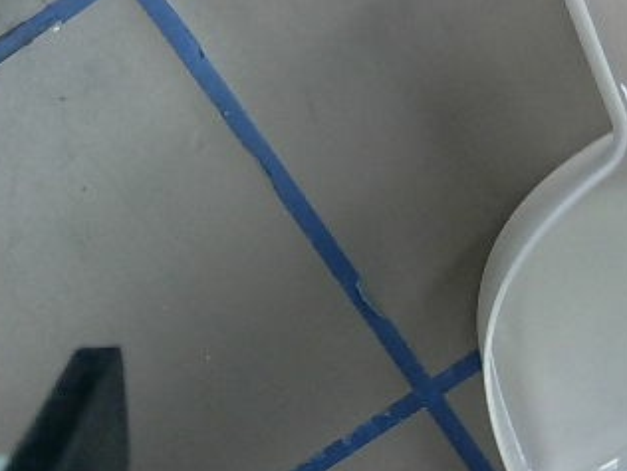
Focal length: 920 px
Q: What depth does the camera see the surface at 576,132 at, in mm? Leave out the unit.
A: 408
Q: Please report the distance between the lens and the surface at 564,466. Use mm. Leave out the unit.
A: 430
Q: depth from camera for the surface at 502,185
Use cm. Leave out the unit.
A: 41.2
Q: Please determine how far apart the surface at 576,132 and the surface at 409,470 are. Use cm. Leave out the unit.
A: 17.2
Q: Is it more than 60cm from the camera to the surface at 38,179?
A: No.
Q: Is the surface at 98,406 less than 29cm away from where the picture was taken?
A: Yes.
